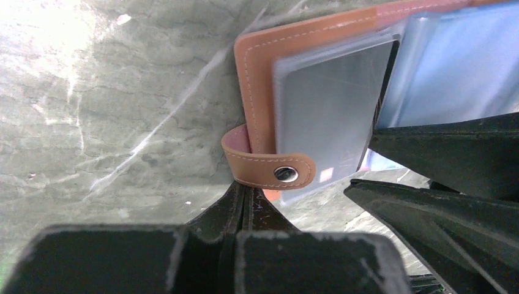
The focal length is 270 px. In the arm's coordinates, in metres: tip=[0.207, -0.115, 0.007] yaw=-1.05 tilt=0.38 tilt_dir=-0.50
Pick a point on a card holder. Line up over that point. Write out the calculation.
Card holder: at (258, 165)
Spot straight below the gripper: (246, 176)
Offset right in the picture ≈ -0.002 m
Offset up in the picture ≈ 0.033 m
Picture right, in the arm's axes = (cos(yaw), sin(yaw)) = (cos(-1.05), sin(-1.05)) = (0.498, -0.867)
Picture up, in the arm's axes = (-sin(yaw), cos(yaw)) = (0.867, 0.498)
Move = offset right × picture right + offset up × picture up = -0.002 × (0.498, -0.867) + 0.033 × (0.867, 0.498) = (0.028, 0.018) m
Target = tip + move = (0.207, -0.115) + (0.028, 0.018) = (0.235, -0.097) m
Length of the move = √(0.028² + 0.018²) = 0.033 m
Lined up before moving (within 0.02 m)? 0.033 ≥ 0.02, so no
